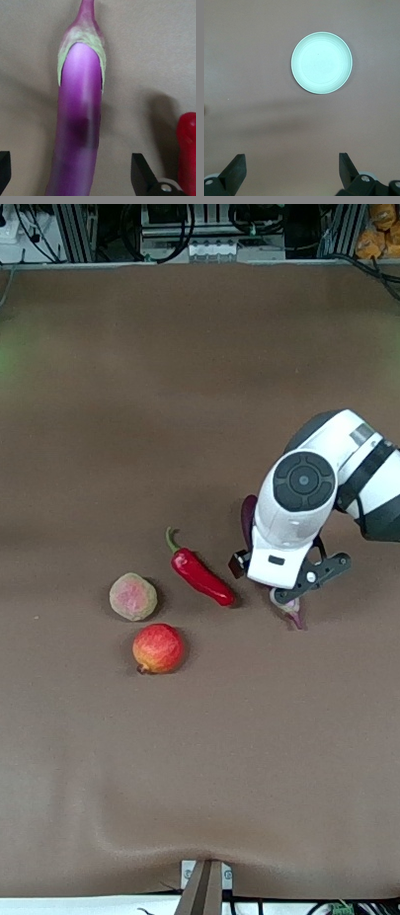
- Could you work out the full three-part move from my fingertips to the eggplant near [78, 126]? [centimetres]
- Right: 0.6 cm; up: 3.5 cm; back: 1.5 cm.
